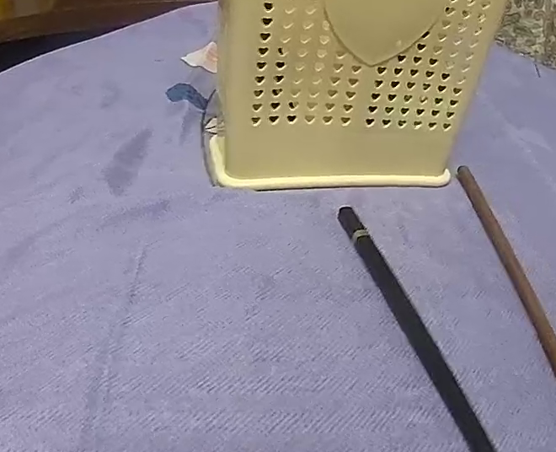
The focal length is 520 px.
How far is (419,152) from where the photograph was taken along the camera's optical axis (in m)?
0.27

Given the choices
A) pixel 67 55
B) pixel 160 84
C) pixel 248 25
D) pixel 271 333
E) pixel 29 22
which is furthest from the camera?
pixel 29 22

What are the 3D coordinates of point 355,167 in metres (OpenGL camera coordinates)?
(0.040, 0.032, -0.272)

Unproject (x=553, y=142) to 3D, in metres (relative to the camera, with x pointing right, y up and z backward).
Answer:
(0.214, 0.076, -0.369)

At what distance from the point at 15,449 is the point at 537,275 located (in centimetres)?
23.4

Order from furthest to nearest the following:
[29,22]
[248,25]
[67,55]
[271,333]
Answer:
[29,22] > [67,55] > [248,25] > [271,333]

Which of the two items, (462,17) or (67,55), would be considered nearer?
(462,17)

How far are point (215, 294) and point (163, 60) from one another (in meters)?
0.29

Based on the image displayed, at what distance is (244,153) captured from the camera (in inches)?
10.10

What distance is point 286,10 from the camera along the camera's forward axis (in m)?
0.21

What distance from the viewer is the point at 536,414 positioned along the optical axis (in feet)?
0.53

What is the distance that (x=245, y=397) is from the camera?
0.530 ft

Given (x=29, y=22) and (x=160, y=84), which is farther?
(x=29, y=22)

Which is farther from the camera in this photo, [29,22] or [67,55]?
[29,22]

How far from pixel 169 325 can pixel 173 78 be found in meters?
0.25

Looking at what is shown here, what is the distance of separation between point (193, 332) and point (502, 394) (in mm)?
115

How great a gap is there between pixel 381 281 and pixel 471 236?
7.0cm

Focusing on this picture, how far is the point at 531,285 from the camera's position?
0.727ft

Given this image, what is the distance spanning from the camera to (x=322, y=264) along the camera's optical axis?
0.718 feet

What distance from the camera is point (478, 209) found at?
266 mm

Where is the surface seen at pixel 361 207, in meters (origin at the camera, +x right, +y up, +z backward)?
(0.042, 0.010, -0.258)

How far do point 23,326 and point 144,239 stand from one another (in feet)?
0.22

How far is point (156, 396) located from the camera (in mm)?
159
